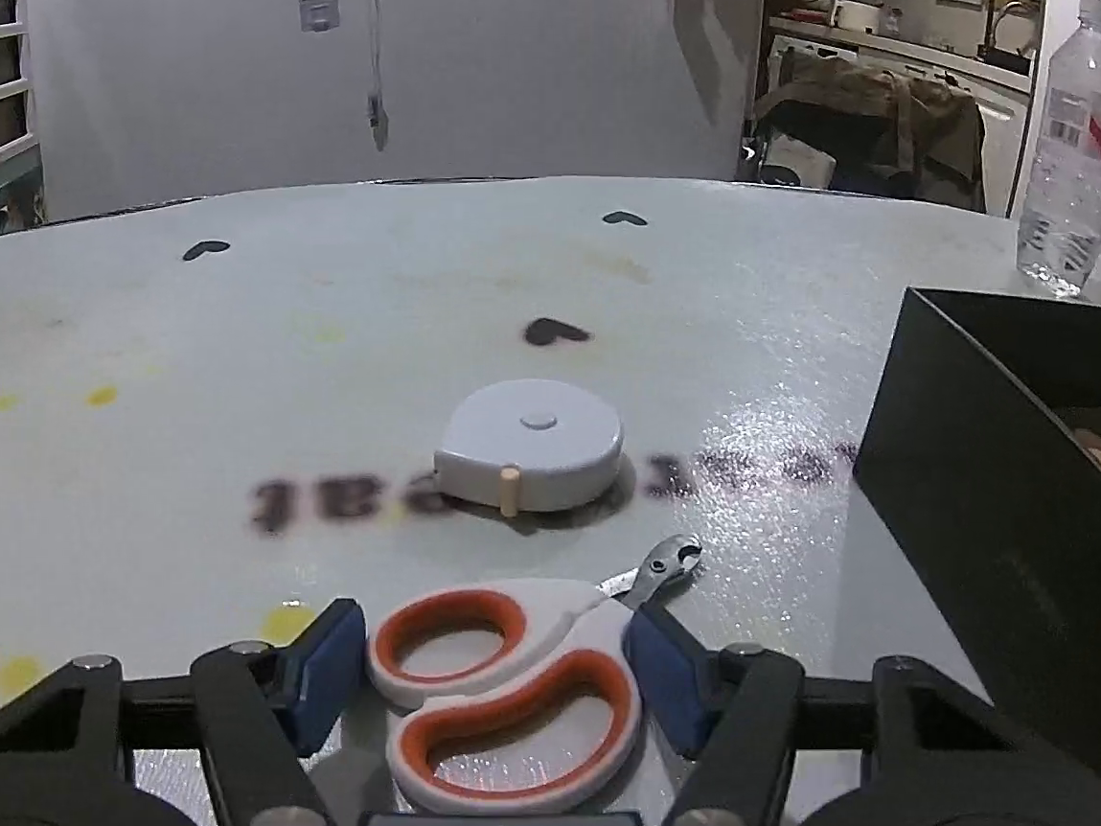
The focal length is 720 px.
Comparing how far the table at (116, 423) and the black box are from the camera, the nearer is the black box.
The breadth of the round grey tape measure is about 0.053 m.
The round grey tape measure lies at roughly 0.199 m from the camera.
